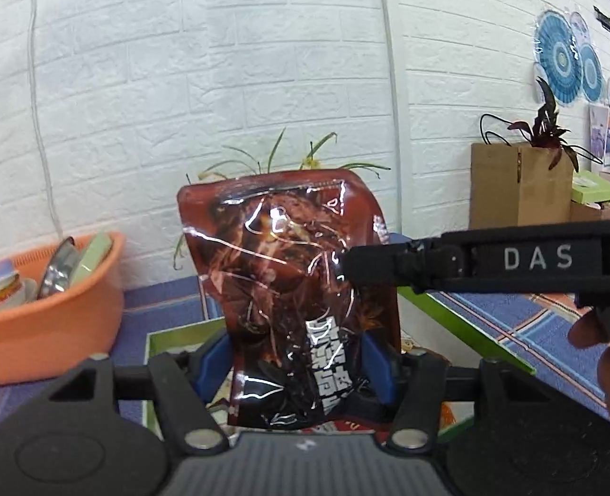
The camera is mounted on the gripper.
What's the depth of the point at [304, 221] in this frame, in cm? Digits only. 17.3
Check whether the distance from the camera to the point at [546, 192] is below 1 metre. Yes
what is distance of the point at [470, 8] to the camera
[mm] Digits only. 623
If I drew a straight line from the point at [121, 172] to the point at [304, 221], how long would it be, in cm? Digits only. 47.8
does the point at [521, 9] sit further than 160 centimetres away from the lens No
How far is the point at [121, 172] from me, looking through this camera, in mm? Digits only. 523
